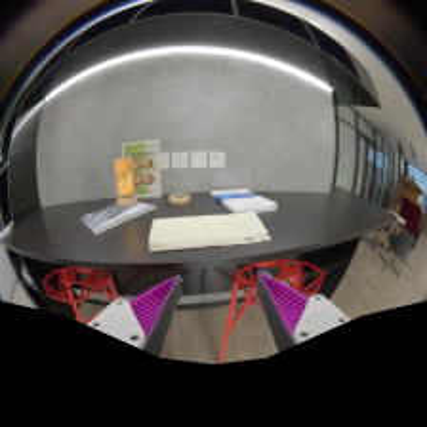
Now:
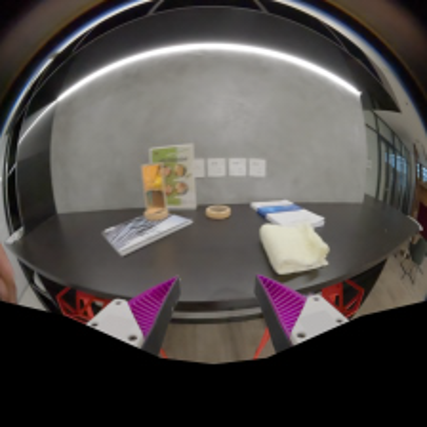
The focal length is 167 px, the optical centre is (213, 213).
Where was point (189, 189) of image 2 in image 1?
[155, 180]
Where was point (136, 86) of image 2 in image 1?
[113, 88]
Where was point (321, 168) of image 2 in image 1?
[281, 160]
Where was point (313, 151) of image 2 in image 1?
[273, 144]
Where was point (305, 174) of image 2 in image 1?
[265, 165]
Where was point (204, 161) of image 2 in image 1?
[169, 154]
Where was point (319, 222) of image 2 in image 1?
[270, 206]
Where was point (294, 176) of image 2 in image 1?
[253, 167]
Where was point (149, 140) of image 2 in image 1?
[122, 136]
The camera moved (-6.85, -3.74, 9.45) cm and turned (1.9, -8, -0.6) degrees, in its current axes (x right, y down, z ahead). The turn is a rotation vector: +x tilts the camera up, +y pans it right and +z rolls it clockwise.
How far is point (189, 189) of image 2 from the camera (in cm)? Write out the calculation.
In image 1: (155, 180)
Lens distortion: small
With the camera's turn undone = (155, 180) rotated by (-1.9, 8, 0.6) degrees = (181, 186)
Shift in x = 181 − 189 = -8 px, too small to triangulate
Estimated depth ≈ 76.8 cm
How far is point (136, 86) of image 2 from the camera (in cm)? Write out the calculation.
In image 1: (113, 88)
Lens distortion: too large to triangulate
Estimated depth ≈ 62.2 cm
